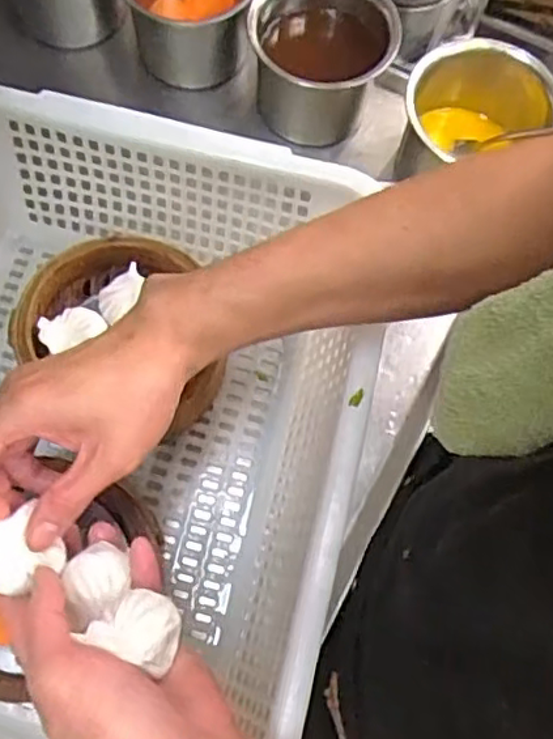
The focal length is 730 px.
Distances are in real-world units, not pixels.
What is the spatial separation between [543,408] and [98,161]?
0.363 metres

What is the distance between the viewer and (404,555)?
354 mm

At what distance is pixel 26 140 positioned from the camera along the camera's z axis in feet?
1.610

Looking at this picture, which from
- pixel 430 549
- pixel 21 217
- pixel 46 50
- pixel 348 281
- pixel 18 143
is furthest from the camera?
pixel 46 50

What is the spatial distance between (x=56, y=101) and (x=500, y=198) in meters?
0.295

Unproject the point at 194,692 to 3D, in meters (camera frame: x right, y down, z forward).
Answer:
(-0.038, 0.148, 0.335)

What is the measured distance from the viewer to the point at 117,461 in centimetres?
36.2

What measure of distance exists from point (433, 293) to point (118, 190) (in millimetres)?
256

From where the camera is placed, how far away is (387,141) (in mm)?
625

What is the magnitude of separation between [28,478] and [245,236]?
0.766 feet

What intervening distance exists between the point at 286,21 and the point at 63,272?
0.273 metres

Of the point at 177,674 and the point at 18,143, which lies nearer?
the point at 177,674

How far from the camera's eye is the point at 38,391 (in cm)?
35.0

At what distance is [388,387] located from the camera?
0.546 m

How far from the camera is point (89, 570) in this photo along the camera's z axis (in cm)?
36.9

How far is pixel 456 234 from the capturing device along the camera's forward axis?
0.354 metres

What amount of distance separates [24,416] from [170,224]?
0.761ft

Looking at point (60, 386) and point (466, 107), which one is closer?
point (60, 386)

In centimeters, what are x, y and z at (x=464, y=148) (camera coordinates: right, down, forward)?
(15.2, -17.9, 59.2)

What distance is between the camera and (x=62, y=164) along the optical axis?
505 millimetres

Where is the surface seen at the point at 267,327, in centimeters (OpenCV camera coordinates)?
(-0.5, -2.2, 37.8)

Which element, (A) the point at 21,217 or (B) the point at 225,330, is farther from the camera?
(A) the point at 21,217

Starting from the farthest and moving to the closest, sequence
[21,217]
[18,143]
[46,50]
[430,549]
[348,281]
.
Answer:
[46,50]
[21,217]
[18,143]
[348,281]
[430,549]
